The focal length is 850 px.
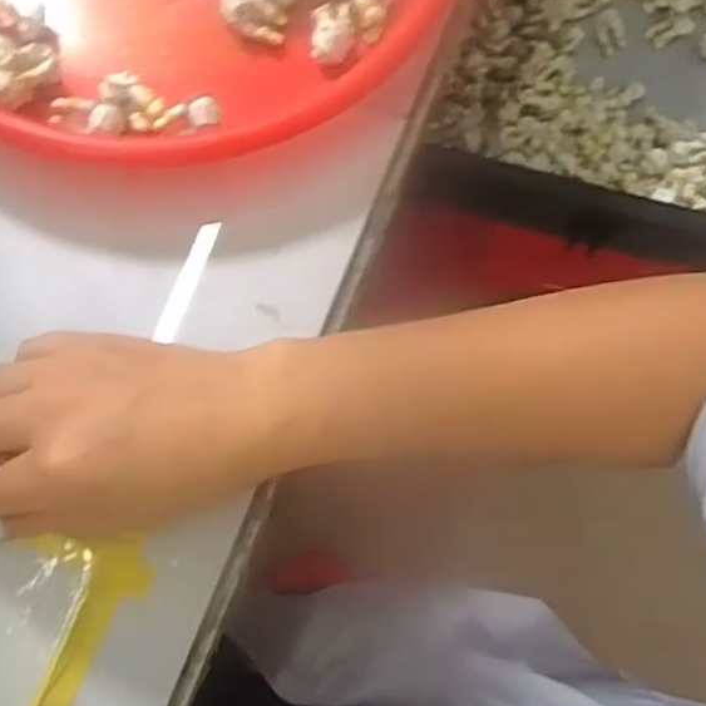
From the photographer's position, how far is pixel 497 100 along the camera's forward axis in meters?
0.676

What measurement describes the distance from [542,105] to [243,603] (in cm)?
43.2

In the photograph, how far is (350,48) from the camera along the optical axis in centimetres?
40.2

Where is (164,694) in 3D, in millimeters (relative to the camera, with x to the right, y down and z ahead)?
(-77, 137, 328)

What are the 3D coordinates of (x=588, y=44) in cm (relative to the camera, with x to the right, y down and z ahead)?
(17.6, -24.1, 71.1)

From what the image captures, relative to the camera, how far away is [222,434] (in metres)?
0.291

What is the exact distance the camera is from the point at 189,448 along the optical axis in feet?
0.937

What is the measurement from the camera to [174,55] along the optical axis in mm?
402

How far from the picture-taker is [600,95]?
69.7cm

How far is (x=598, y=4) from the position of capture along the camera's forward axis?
2.339 feet

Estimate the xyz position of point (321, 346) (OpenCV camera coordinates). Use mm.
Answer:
(-15, -2, 322)

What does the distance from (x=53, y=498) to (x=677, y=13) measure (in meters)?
0.646

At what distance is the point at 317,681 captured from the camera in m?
0.457

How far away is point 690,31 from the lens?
2.370 ft
